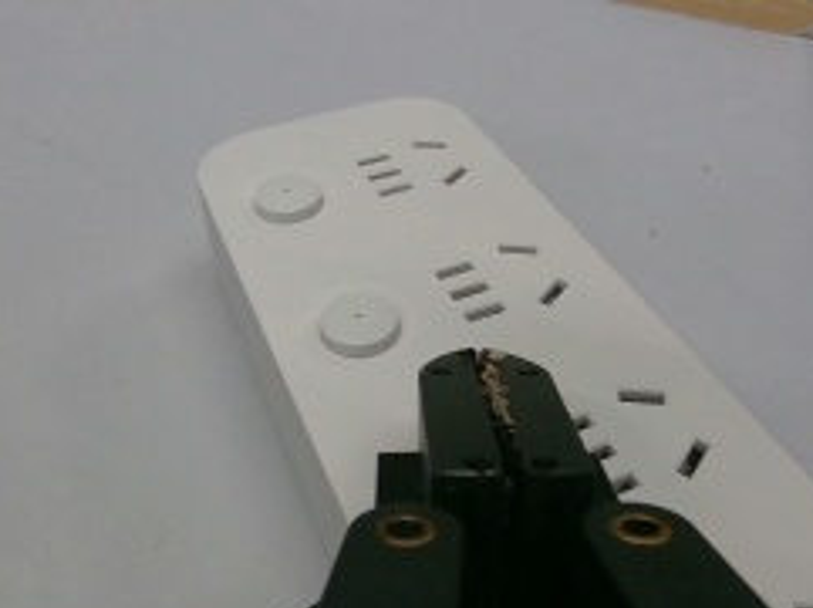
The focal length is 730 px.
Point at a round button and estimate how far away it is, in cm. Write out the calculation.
Pixel: (359, 315)
Edges: (322, 324), (399, 324)
Size in the image = 399 − 322 = 77 px
Physical size ≈ 1.4 cm
Depth = focal length × physical size ÷ size in the image = 730 × 1.4 ÷ 77 = 13.3 cm
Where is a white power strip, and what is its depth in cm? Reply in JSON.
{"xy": [403, 255], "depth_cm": 14.3}
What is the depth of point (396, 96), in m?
0.248
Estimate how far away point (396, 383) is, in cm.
12.2
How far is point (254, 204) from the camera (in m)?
0.155
